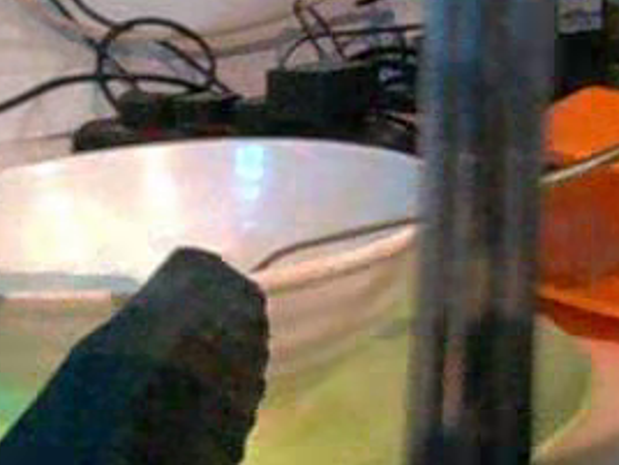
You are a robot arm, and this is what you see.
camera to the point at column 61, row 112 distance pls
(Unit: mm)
774 mm.
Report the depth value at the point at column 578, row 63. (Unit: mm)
653 mm.
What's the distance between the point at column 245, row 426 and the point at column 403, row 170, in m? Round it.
0.21 m.
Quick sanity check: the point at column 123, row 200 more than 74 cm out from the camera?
No.
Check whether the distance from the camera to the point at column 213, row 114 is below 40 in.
Yes.
